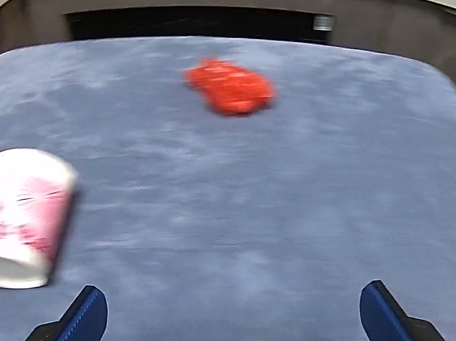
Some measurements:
> Passing an item from the spot of the pink-and-white paper cup located at [20, 210] to the spot of the crumpled red wrapper located at [231, 91], which image direction does it move: left or right?
right
> Would denying that the pink-and-white paper cup located at [20, 210] is to the right of the crumpled red wrapper located at [231, 91] be a mistake?
no
> With focus locked on the pink-and-white paper cup located at [20, 210], does the crumpled red wrapper located at [231, 91] sit in front of the focus or behind the focus?
behind the focus
